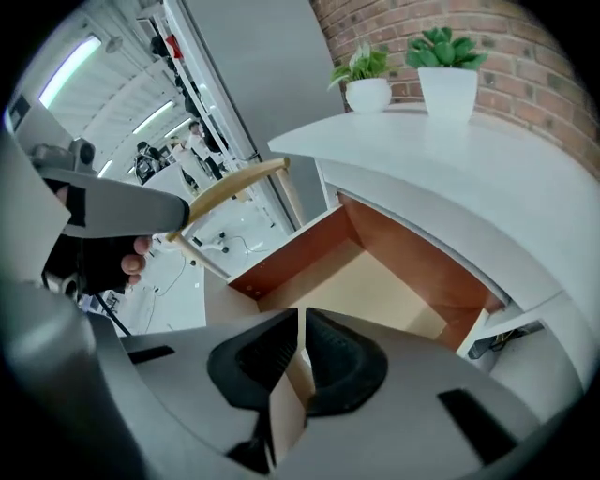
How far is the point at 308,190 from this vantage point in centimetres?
72.3

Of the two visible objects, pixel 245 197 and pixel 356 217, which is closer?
pixel 356 217

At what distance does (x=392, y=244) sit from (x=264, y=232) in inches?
48.37

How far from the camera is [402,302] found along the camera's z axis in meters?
0.21

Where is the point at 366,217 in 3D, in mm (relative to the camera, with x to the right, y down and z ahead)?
(109, -36, 226)

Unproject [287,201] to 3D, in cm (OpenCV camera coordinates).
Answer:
(-7.1, -18.3, 67.8)

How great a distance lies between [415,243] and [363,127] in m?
0.15

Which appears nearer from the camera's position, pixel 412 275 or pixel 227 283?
pixel 412 275

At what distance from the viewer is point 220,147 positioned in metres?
0.79

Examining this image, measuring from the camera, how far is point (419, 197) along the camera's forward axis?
0.329 feet

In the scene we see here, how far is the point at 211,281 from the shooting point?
0.20m

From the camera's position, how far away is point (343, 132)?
0.318 ft

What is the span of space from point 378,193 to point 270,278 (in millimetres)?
249

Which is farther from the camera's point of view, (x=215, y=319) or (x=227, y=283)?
(x=227, y=283)

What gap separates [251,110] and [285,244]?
525 mm

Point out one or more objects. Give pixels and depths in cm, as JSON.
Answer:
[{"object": "open drawer", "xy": [384, 282], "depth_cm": 24.2}]

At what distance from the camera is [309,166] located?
0.65 meters

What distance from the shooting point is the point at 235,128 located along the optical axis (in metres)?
0.41
